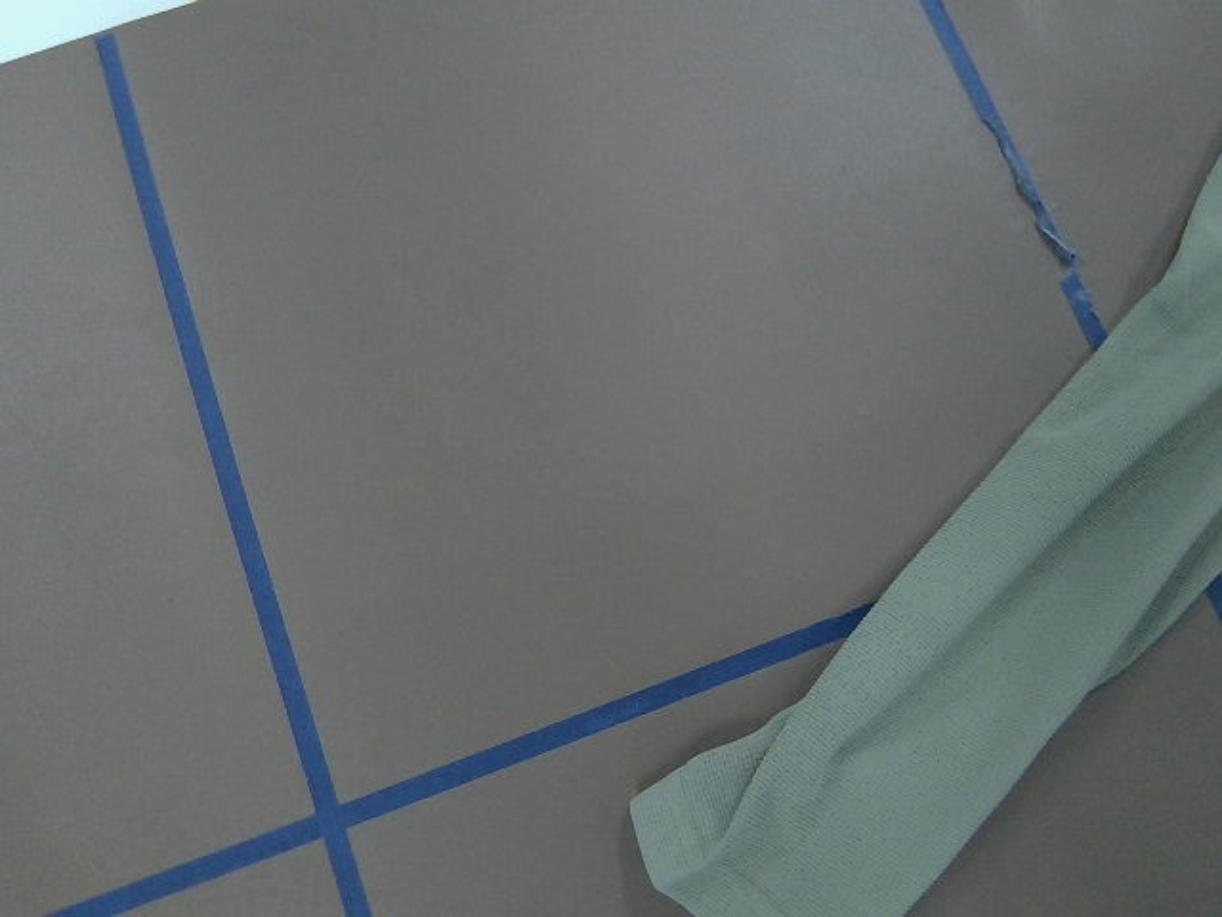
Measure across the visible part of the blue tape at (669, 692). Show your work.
Physical size ~ 23.6 cm
Edge pixels: (347, 815), (862, 618)
Apparent size = sqrt((862 - 347)**2 + (815 - 618)**2) = 551 px
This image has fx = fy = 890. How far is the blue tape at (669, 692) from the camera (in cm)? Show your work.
Depth = focal length * physical size / apparent size = 890 * 23.6 / 551 = 38.1 cm
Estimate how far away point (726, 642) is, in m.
0.39
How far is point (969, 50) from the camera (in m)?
0.44
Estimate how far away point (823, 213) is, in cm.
42.6
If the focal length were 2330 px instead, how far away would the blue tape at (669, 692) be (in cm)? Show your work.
Depth = focal length * physical size / apparent size = 2330 * 23.6 / 551 = 99.8 cm
